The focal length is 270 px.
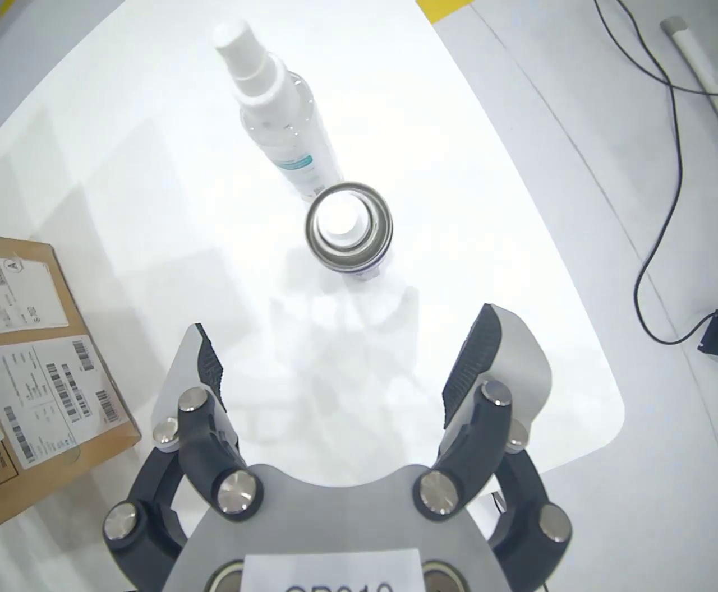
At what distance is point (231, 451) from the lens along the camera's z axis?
0.232ft

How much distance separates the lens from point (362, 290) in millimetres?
225

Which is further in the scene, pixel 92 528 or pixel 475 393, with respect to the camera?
pixel 92 528

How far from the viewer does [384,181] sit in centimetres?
21.8

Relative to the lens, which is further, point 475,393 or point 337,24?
point 337,24

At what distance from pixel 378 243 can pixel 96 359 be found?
0.309 metres

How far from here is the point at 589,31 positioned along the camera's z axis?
2.228 ft

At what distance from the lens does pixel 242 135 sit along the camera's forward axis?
9.16 inches

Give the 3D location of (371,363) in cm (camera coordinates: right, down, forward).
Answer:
(1.6, 5.9, 22.7)

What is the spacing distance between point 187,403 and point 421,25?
30.4 centimetres

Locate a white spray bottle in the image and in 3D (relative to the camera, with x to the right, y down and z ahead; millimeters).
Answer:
[280,123], at (-35, -84, 132)

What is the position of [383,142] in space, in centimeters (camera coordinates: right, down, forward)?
(2.6, -12.3, 21.7)

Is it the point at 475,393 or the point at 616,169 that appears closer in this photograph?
the point at 475,393

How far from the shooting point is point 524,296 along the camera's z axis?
206 millimetres

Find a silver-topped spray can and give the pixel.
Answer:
(349, 229)

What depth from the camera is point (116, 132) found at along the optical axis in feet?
0.822

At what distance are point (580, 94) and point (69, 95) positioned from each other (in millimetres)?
1079

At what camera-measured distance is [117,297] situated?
0.847 feet

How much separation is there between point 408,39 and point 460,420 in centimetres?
28.1
